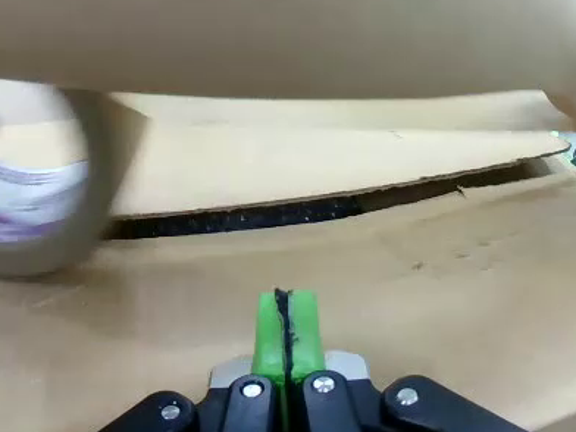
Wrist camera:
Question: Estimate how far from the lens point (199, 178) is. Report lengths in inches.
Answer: About 9.6 in

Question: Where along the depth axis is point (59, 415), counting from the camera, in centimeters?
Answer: About 13.4 cm

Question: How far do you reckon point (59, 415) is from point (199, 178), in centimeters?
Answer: About 13.5 cm

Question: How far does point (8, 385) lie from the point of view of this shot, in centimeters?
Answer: About 14.1 cm

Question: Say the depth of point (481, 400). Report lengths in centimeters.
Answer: About 14.6 cm

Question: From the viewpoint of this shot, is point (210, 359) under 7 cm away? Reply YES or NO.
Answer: NO

